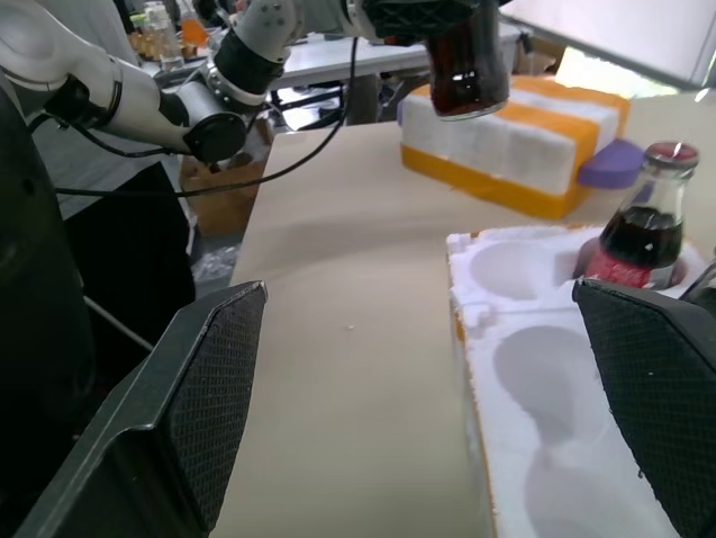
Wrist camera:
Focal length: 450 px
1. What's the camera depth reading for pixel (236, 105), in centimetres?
44.5
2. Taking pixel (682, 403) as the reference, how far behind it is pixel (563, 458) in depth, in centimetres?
17.0
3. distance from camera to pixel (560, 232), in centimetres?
34.9
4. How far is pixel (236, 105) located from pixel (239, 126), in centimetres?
2.1
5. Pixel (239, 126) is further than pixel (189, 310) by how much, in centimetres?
37.8
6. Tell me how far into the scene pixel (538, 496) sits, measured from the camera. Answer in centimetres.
21.5
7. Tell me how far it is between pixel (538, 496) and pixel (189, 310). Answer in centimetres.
20.9
